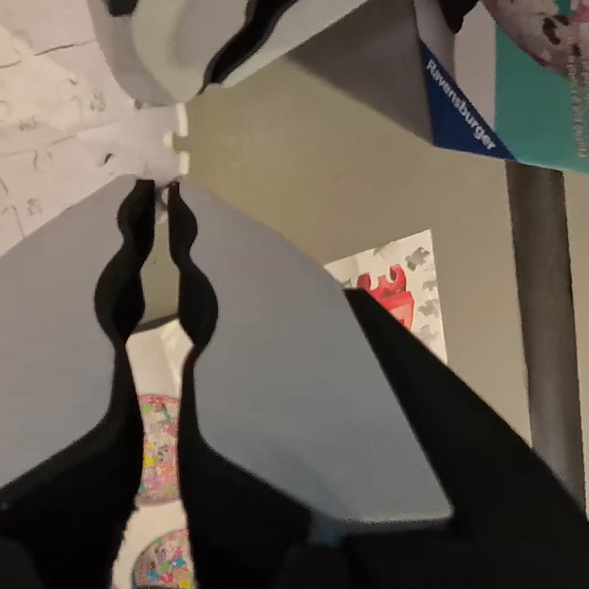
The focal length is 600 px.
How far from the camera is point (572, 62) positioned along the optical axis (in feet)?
0.52

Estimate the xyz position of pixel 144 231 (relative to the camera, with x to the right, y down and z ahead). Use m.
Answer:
(-0.031, -0.013, 0.114)

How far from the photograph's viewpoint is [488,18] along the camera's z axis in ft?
0.57

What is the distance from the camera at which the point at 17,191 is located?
14.8cm

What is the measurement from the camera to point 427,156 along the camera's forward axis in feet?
0.73

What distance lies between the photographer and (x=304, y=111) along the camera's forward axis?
0.20 m

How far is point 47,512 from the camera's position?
0.06 meters

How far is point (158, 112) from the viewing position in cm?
13.3

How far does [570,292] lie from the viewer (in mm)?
271

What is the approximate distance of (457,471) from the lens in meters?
0.08
